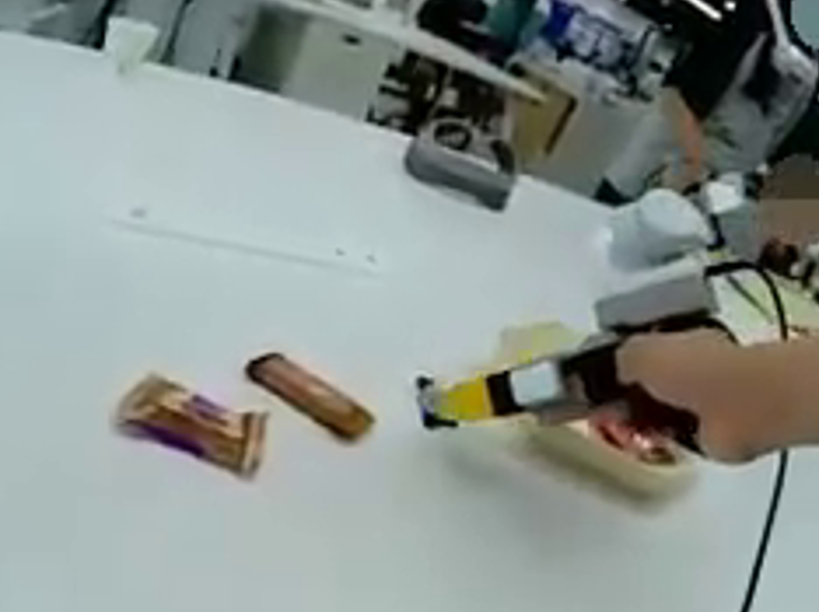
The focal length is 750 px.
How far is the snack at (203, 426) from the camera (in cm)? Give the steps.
True size ≈ 8.8 cm
Edges: (124, 398), (262, 448)
Apparent size = sqrt((262 - 124)^2 + (448 - 398)^2) = 147 px
Depth = focal length * true size / apparent size = 750 * 8.8 / 147 = 44.9 cm
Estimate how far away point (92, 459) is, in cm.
36.9
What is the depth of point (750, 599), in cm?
51.6
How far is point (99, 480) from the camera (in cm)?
36.0
